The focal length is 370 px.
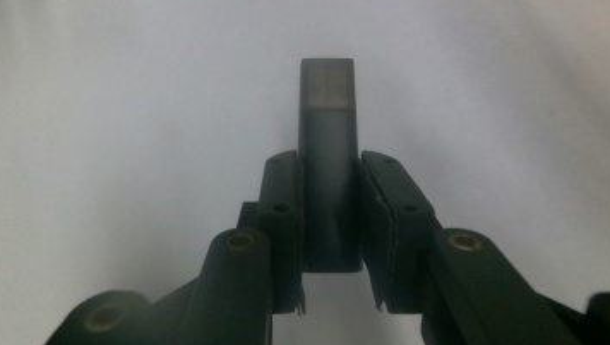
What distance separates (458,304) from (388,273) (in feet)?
0.064

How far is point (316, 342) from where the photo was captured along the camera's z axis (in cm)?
13.4

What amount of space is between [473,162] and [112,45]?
182 millimetres

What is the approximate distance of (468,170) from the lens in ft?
0.479

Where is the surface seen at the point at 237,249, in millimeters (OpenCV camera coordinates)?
(-12, 14, 69)

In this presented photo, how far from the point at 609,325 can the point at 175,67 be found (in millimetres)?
180

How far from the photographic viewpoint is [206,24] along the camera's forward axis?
186mm

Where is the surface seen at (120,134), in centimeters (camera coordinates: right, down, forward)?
(-8.6, -1.8, 17.1)

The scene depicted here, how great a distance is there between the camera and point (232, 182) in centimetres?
15.7

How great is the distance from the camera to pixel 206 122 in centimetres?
16.8

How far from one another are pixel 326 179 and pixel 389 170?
0.017m

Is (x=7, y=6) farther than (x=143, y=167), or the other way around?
(x=7, y=6)

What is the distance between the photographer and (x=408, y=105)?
15.8 cm

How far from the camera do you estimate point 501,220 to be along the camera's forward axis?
0.454 feet

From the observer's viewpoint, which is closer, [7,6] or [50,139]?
[50,139]

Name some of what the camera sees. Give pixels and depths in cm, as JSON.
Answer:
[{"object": "small dark grey block", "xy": [328, 100], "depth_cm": 10.2}]

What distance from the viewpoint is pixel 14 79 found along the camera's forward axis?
188 millimetres
